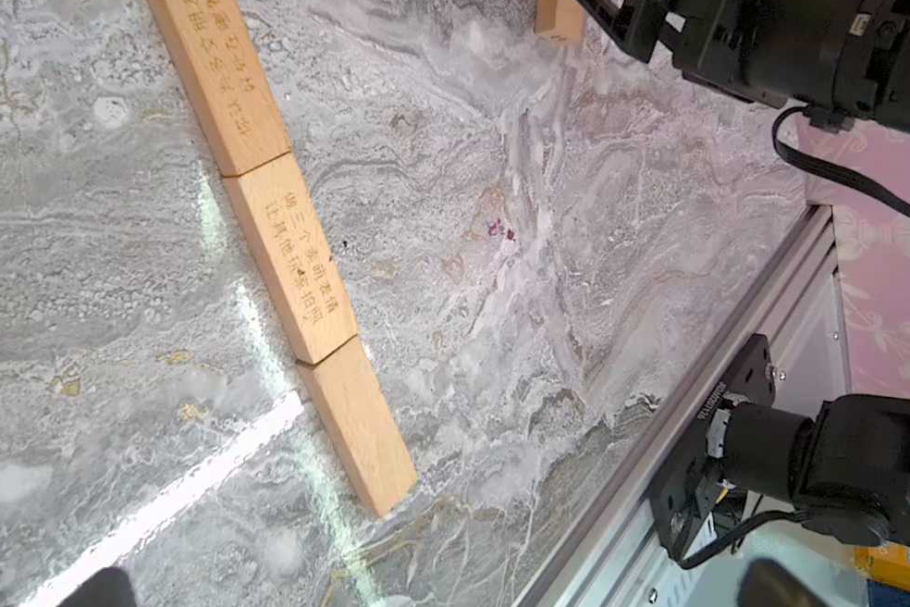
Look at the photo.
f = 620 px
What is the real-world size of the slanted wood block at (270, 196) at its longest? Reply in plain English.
7.4 cm, roughly.

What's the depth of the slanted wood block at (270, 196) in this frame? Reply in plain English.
Depth: 22.9 cm.

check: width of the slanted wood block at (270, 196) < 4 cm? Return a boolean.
True

